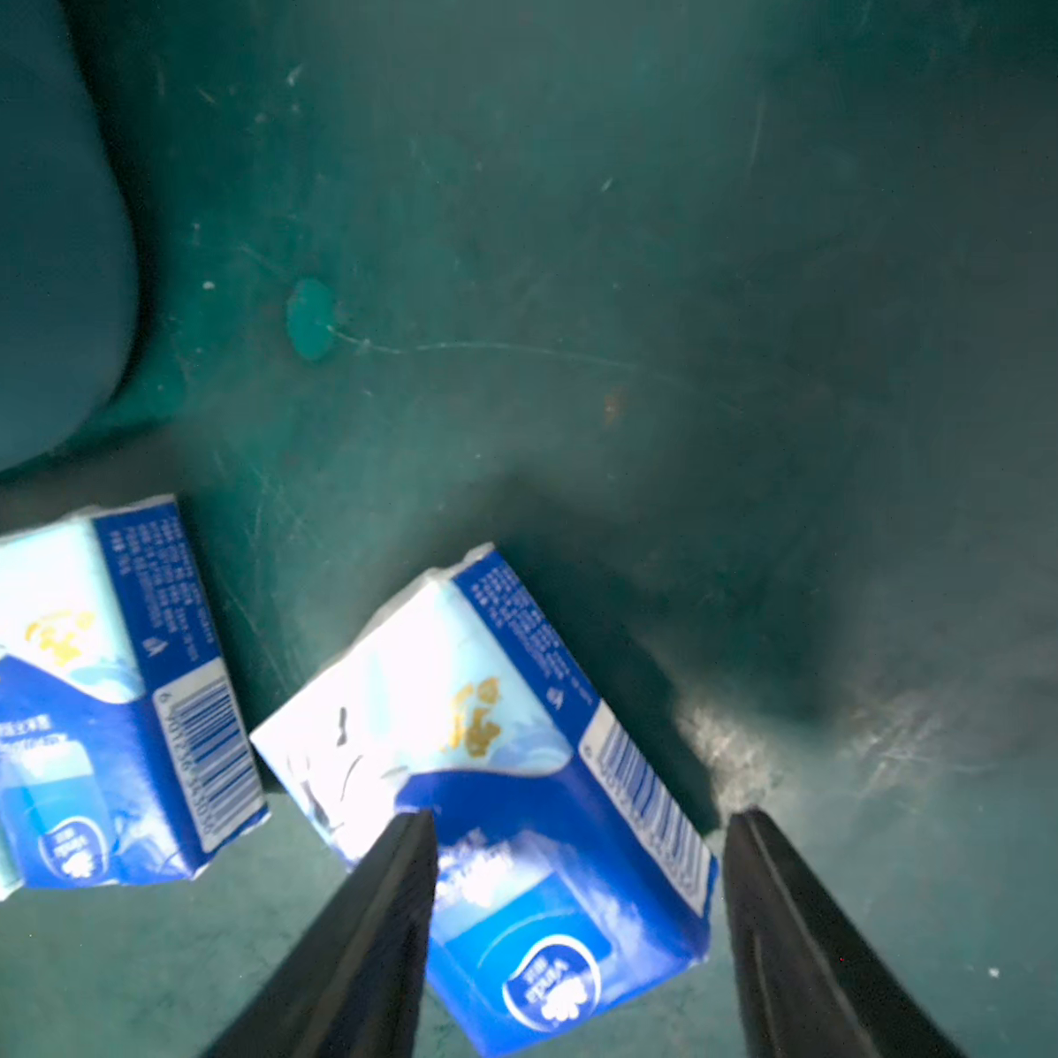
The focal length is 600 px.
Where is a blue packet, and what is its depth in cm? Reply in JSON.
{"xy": [455, 717], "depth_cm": 9.9}
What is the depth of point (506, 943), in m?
0.101
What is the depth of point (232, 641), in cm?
13.9
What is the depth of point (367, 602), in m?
0.129
